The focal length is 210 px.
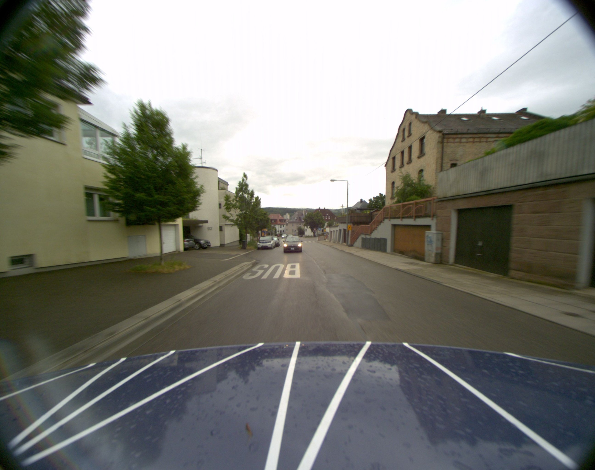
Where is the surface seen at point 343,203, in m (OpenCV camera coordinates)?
(12.02, -9.01, 56.37)

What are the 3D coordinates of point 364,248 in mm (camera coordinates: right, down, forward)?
(6715, 1134, 21185)

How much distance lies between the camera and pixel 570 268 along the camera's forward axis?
5079 millimetres

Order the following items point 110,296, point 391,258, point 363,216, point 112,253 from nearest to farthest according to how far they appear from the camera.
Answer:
point 110,296, point 112,253, point 391,258, point 363,216

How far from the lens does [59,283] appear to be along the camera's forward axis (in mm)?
6775

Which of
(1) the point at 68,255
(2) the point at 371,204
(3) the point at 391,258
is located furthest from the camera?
(2) the point at 371,204

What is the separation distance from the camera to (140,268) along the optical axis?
348 inches

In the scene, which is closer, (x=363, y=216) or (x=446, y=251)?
(x=446, y=251)

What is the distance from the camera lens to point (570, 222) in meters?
5.08

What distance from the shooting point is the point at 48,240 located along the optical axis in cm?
775

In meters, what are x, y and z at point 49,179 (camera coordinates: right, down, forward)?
(-9.24, -2.15, 7.74)

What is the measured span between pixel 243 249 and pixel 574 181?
22.2 m

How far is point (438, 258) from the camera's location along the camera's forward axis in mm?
9689

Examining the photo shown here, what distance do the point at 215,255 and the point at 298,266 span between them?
8347 mm

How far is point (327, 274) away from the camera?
29.1 ft

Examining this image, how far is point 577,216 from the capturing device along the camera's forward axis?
496cm

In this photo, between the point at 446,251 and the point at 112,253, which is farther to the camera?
the point at 112,253

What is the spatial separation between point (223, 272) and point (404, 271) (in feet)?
25.7

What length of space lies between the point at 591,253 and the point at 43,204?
16.4 metres

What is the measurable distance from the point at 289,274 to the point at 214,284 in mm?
3297

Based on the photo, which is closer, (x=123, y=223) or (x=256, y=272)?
(x=256, y=272)

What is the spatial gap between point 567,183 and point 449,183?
13.9 feet

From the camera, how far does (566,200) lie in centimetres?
515
